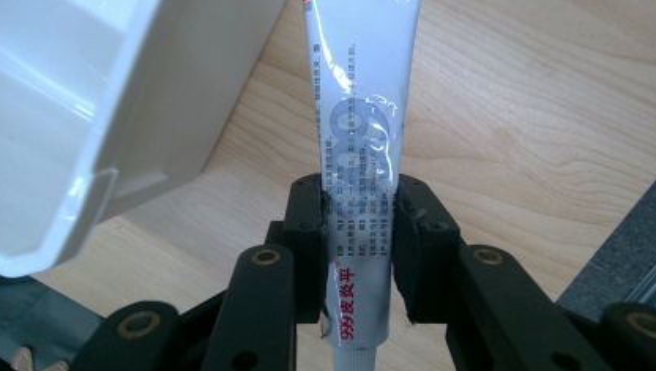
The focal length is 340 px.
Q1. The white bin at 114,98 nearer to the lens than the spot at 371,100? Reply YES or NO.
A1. NO.

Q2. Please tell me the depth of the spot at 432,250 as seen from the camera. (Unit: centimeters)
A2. 7.5 cm.

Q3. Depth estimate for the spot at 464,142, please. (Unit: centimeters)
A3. 21.9 cm.

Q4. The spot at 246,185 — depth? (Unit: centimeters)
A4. 23.8 cm.

